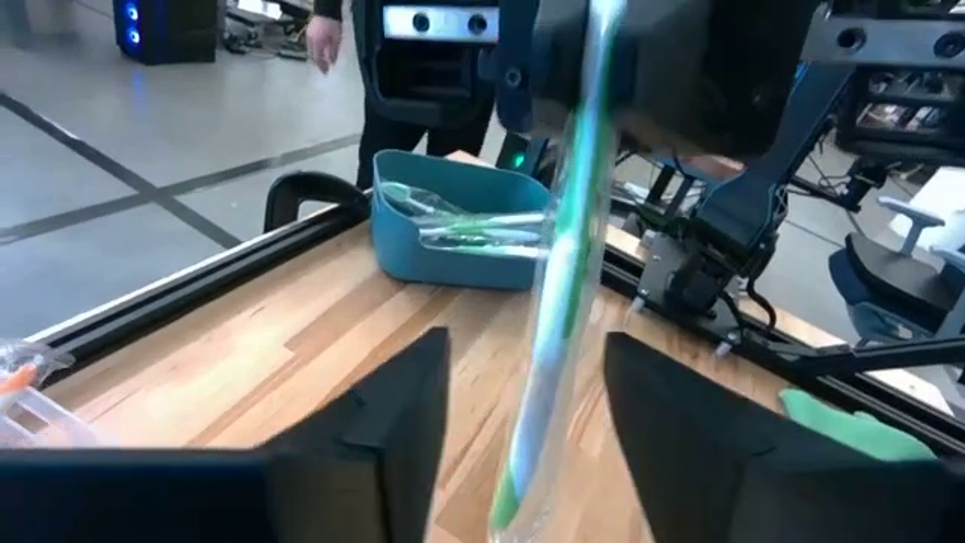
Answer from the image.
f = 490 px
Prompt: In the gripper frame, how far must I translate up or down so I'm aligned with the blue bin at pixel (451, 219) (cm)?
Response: Down 6.4 centimetres.

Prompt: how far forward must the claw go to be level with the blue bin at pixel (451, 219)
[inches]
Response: 15.8 inches.

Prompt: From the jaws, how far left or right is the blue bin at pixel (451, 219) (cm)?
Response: Left 4.7 centimetres.

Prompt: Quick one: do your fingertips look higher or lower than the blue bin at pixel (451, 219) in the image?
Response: Lower.

